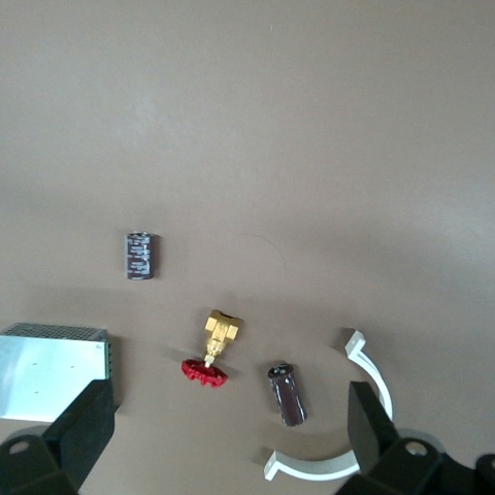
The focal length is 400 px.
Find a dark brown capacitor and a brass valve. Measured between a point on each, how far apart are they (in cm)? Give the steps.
Dark brown capacitor: at (281, 375), depth: about 43.3 cm
Brass valve: at (222, 327), depth: about 42.6 cm
Gap in the image plane: about 8.3 cm
Depth gap = 43.3 - 42.6 = 0.7 cm
Distance = sqrt(gap in the image plane^2 + depth gap^2) = sqrt(8.3^2 + 0.7^2) = 8.3 cm
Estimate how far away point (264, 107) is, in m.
0.406
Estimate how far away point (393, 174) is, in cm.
41.2
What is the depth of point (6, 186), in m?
0.432
